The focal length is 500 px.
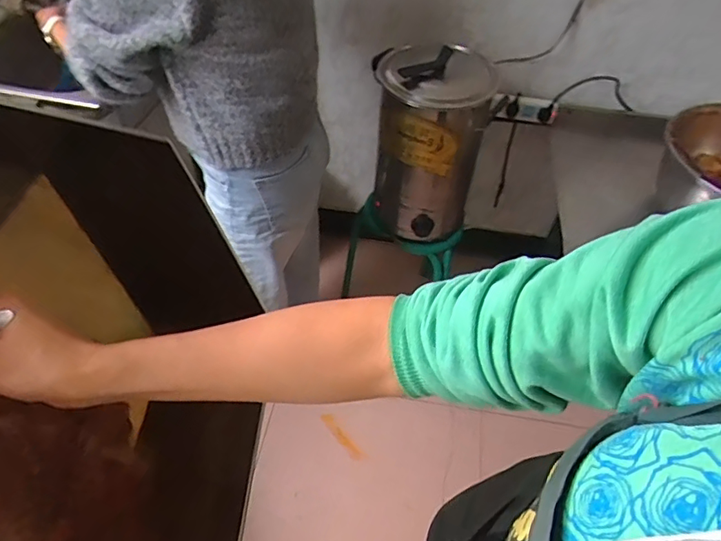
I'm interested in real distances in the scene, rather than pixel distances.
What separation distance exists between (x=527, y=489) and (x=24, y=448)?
527mm

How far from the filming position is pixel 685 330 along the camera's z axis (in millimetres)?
222

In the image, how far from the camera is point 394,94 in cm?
99.4

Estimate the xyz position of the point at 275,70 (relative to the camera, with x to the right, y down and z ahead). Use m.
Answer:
(-0.127, -0.300, 0.748)

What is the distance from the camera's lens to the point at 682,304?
8.83 inches

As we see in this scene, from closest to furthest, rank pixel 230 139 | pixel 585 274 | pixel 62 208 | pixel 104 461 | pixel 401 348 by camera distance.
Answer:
pixel 585 274 → pixel 401 348 → pixel 104 461 → pixel 62 208 → pixel 230 139

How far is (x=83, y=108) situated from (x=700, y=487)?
104.2 centimetres

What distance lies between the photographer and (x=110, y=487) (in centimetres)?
57.4

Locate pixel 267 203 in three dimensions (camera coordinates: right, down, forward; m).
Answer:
(-0.173, -0.126, 0.934)

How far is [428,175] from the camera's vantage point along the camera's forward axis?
112.5cm

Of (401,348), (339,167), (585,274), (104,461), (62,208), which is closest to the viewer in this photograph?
(585,274)

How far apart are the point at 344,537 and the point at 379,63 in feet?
3.74

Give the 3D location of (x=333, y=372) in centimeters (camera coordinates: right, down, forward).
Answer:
(-2.0, 7.4, 36.4)

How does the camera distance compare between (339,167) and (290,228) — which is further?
(339,167)

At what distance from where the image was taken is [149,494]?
578 mm

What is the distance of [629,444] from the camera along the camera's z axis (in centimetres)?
23.7

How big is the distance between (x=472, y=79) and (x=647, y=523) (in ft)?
2.98

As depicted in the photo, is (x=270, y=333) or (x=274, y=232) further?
(x=274, y=232)

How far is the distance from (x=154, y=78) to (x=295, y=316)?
59.5cm

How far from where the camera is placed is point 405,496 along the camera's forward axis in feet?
4.28

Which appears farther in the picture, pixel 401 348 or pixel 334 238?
pixel 334 238

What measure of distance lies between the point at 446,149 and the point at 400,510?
90.6cm

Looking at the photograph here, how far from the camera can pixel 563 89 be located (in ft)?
4.02
